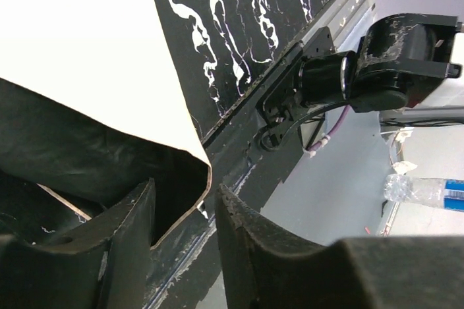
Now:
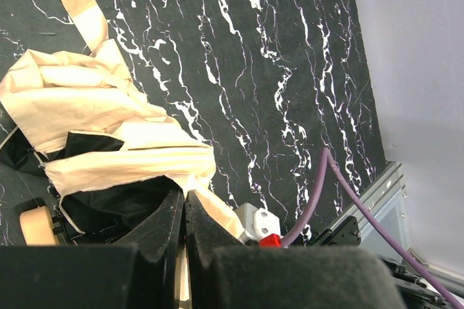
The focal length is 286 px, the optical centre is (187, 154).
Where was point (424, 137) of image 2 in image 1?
out of view
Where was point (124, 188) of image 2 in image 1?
moved
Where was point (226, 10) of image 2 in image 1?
out of view
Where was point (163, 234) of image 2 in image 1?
on the gripper
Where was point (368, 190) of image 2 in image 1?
out of view
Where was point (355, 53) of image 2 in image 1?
out of view
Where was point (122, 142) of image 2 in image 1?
out of view
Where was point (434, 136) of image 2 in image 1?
out of view
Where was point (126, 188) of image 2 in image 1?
moved
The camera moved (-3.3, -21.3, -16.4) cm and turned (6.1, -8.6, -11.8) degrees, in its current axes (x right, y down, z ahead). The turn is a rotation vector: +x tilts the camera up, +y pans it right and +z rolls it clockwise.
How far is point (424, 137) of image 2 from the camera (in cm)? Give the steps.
In image 1: out of view, so can't triangulate
Depth by eye ≈ 54.9 cm
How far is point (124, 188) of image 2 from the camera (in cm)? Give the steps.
In image 1: it moved, so can't triangulate
Depth by eye ≈ 21.2 cm
